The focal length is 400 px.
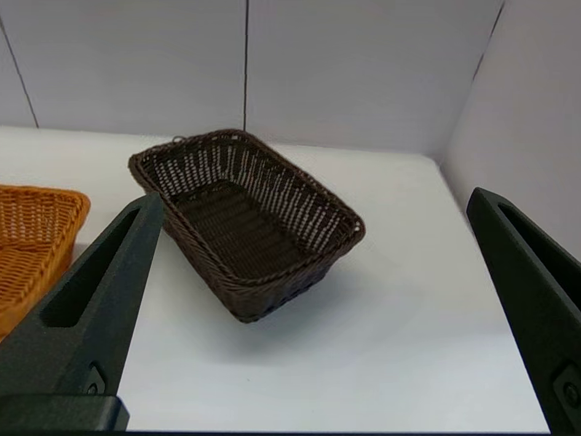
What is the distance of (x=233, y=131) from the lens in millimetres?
596

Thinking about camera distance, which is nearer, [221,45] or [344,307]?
[344,307]

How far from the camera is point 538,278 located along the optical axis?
9.1cm

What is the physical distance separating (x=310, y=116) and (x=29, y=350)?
71.5 cm

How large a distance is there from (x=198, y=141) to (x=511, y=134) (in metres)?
0.461

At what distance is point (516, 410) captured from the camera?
41.2cm

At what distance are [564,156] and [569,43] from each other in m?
0.135

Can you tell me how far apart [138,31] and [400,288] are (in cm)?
56.9

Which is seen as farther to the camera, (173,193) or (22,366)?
(173,193)

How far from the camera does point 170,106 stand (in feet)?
2.396

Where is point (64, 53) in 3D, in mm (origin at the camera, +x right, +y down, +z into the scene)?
(-385, -280, 661)

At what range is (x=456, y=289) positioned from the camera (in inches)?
20.86

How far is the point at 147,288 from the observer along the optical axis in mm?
494

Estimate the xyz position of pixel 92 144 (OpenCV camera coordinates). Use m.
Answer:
(-0.374, -0.139, 0.736)

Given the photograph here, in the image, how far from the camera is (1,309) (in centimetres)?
36.0

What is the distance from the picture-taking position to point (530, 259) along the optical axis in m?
0.095

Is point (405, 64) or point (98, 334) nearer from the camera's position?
point (98, 334)

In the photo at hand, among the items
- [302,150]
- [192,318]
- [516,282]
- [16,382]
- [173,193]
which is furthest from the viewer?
[302,150]

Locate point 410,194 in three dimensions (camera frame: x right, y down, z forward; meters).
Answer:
(0.205, -0.041, 0.686)

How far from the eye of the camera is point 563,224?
0.491 metres

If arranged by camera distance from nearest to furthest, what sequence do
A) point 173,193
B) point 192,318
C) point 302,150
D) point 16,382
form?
point 16,382 → point 192,318 → point 173,193 → point 302,150

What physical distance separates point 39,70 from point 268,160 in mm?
462

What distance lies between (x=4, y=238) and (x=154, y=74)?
36.0cm
